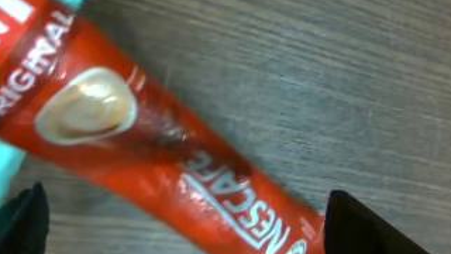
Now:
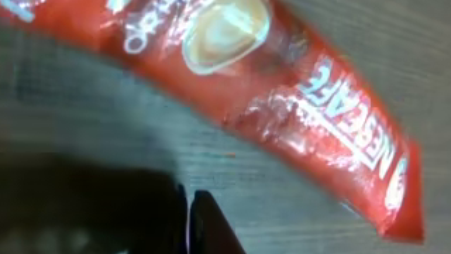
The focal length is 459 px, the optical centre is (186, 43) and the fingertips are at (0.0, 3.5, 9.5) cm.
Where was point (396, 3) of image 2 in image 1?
[445, 66]
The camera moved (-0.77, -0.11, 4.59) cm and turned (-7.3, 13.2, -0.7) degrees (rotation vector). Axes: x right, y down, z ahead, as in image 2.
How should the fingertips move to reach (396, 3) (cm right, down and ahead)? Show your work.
In image 1: (445, 66)
Lens distortion: small
Without the rotation = (445, 66) rotated by (7.3, -13.2, 0.7) degrees = (320, 10)
Parallax in x = 320 - 396 = -76 px
Pixels from centre = 320 - 186 = 134 px
Depth = (focal length × move right - pixels from centre × move ahead) / parallax = (459 × (-0.77) - 134 × 4.59) / (-76) = (-353.43 - 615.06) / (-76) = -968.49 / (-76) = 12.7 cm
Right of the camera = (x - centre x) × depth / focal length = (396 - 186) × 12.7 / 459 = 5.8 cm
Down from the camera = (y - centre y) × depth / focal length = (3 - 43) × 12.7 / 459 = -1.1 cm
From the fingertips = (right, down, depth) - fingertips = (5.8, -1.1, 12.7) - (0.0, 3.5, 9.5) = (5.8, -4.6, 3.2) cm
Would closing now pinch that exact spot? no
